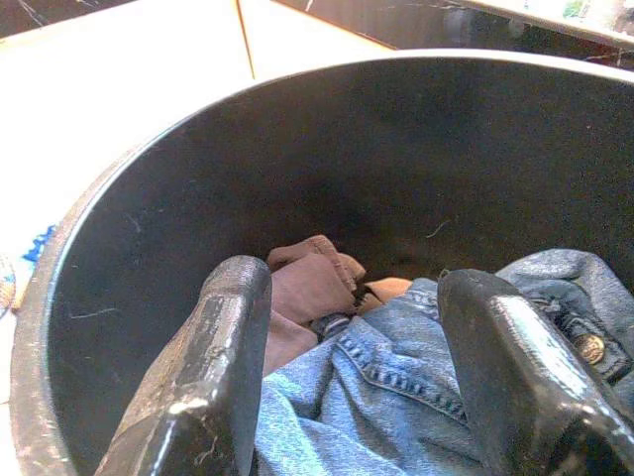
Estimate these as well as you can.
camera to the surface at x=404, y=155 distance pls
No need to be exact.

27 cm.

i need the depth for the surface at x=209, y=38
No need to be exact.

102 cm.

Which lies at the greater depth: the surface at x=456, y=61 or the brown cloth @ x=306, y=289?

The brown cloth @ x=306, y=289.

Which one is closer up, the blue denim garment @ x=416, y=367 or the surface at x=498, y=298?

The surface at x=498, y=298.

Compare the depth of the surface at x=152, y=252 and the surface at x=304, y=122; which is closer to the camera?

The surface at x=152, y=252.

